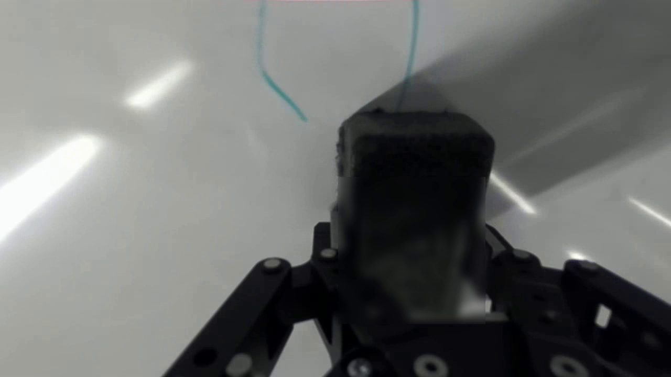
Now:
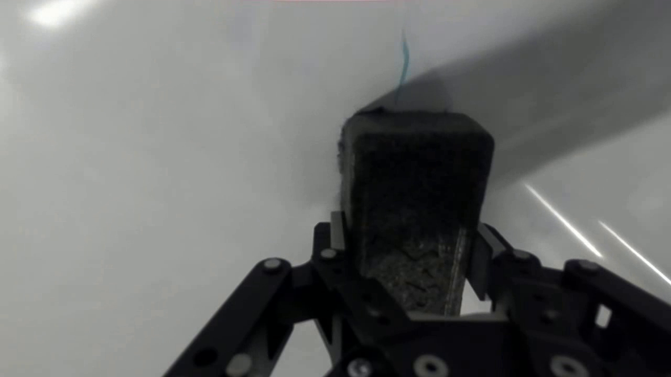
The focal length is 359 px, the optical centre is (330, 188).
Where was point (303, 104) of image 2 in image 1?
[314, 79]
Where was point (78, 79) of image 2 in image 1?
[103, 83]
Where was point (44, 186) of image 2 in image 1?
[87, 195]
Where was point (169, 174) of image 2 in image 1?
[195, 171]
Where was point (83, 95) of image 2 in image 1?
[109, 98]
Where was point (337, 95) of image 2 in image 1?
[348, 63]
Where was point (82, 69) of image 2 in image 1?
[104, 72]
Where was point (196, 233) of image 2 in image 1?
[230, 235]
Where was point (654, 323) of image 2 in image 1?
on the gripper
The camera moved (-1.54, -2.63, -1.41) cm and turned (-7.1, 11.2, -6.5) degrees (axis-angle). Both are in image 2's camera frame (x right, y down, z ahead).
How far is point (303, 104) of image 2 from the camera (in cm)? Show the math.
Match in image 1: (314, 79)
Lens distortion: small
Without the rotation = (314, 79) rotated by (7.1, -11.2, 6.5) degrees = (256, 19)
Shift in y = 19 - 104 = -85 px
Pixels from centre = 19 - 188 = -169 px
Depth = (focal length * move down - pixels from centre * move ahead) / shift = (359 * (-2.63) - (-169) * (-1.41)) / (-85) = (-944.17 - 238.29) / (-85) = -1182.46 / (-85) = 13.9 cm
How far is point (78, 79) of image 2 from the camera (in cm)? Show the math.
Match in image 1: (103, 83)
Lens distortion: small
Without the rotation = (103, 83) rotated by (7.1, -11.2, 6.5) degrees = (-8, -26)
Shift in y = -26 - 79 = -105 px
Pixels from centre = -26 - 188 = -214 px
Depth = (focal length * move down - pixels from centre * move ahead) / shift = (359 * (-2.63) - (-214) * (-1.41)) / (-105) = (-944.17 - 301.74) / (-105) = -1245.91 / (-105) = 11.9 cm
